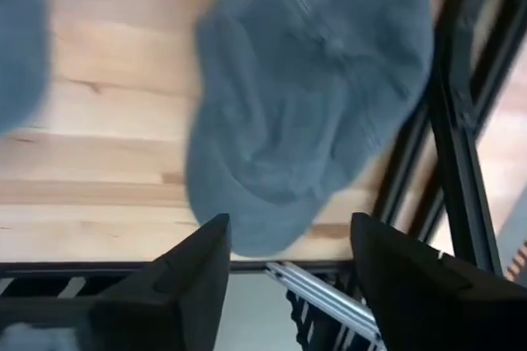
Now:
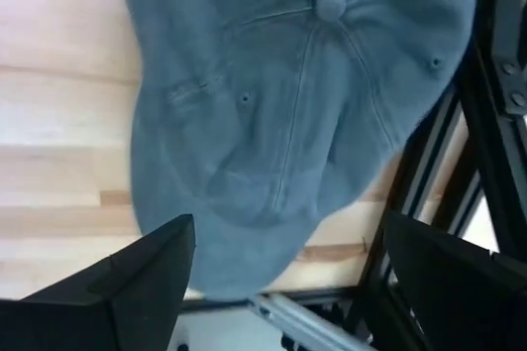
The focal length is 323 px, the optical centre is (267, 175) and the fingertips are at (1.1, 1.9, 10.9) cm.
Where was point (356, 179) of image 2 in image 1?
[349, 170]
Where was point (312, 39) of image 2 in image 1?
[322, 68]
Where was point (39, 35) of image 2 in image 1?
[136, 64]
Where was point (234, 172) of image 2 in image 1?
[262, 161]
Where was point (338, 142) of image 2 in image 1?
[337, 142]
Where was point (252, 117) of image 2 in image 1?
[276, 123]
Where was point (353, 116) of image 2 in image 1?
[348, 124]
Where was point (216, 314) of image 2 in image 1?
[242, 274]
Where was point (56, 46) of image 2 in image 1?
[146, 71]
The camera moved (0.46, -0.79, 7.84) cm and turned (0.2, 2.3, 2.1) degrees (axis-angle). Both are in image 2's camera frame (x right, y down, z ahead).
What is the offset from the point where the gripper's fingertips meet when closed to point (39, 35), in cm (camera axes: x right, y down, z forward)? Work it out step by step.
In image 1: (136, 64)
Lens distortion: small
Corrected for the turn = (136, 64) rotated by (-0.2, -2.3, -2.1) degrees = (117, 69)
Shift in x = 117 − 39 = 78 px
Pixels from centre = 117 − 267 = -150 px
Depth = (focal length × move right − pixels from centre × move ahead) / shift = (323 × 0.46 − (-150) × 7.84) / 78 = (148.58 − (-1176)) / 78 = 1324.58 / 78 = 17.0 cm
Right of the camera ≈ -12.2 cm
Down from the camera ≈ -7.6 cm
From the fingertips = (right, down, depth) − fingertips = (-12.2, -7.6, 17.0) − (1.1, 1.9, 10.9) = (-13.3, -9.5, 6.1) cm
Between the fingers? no
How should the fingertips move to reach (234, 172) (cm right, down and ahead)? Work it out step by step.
In image 1: (262, 161)
Lens distortion: small
Corrected for the turn = (262, 161) rotated by (-0.2, -2.3, -2.1) degrees = (249, 163)
Shift in x = 249 − 234 = 15 px
Pixels from centre = 249 − 267 = -18 px
Depth = (focal length × move right − pixels from centre × move ahead) / shift = (323 × 0.46 − (-18) × 7.84) / 15 = (148.58 − (-141.12)) / 15 = 289.7 / 15 = 19.3 cm
Right of the camera = (x − centre x) × depth / focal length = (234 − 267) × 19.3 / 323 = -2.0 cm
Down from the camera = (y − centre y) × depth / focal length = (172 − 175) × 19.3 / 323 = -0.2 cm
From the fingertips = (right, down, depth) − fingertips = (-2.0, -0.2, 19.3) − (1.1, 1.9, 10.9) = (-3.1, -2.1, 8.4) cm
Between the fingers? no
